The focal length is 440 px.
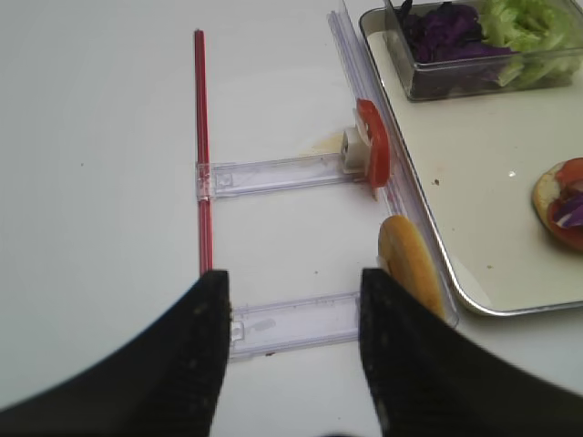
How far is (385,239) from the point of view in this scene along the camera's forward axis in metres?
0.30

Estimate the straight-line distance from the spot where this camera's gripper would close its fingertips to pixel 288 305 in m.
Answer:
0.23

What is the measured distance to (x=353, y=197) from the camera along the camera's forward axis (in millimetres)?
396

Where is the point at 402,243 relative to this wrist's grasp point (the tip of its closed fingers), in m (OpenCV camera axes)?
(0.065, 0.000, 0.147)

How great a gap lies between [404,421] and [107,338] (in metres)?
0.30

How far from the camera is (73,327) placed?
13.24 inches

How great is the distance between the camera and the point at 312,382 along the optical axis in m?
0.31

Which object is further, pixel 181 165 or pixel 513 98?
pixel 513 98

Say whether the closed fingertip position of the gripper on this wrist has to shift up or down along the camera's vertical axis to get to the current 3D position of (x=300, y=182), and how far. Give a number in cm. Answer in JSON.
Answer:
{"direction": "up", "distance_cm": 4.1}

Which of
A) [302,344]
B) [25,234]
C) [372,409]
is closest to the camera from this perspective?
[372,409]

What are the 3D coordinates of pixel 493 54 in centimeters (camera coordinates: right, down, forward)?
(20.0, -14.2, 44.7)

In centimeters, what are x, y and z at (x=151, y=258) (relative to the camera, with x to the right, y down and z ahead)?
(-11.5, 5.0, 36.7)

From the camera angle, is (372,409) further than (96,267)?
No

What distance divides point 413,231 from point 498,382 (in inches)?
8.25

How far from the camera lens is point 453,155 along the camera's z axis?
418mm

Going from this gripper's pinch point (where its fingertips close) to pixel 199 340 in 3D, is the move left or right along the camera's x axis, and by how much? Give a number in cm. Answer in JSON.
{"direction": "left", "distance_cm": 1.9}

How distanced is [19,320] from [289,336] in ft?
0.67

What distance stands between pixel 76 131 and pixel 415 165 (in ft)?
1.09

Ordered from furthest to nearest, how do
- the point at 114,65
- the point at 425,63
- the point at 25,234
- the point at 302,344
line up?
1. the point at 114,65
2. the point at 425,63
3. the point at 25,234
4. the point at 302,344

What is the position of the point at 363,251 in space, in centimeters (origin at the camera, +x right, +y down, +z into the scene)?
(5.8, 4.5, 36.5)

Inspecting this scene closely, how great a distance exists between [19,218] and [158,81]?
19.5cm

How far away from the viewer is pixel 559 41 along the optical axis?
44.6 cm

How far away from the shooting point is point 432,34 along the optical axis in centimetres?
47.0

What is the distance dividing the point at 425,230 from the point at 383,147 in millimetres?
80

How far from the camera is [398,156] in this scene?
41.5cm

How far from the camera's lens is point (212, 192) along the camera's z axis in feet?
1.32

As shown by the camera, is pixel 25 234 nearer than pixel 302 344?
No
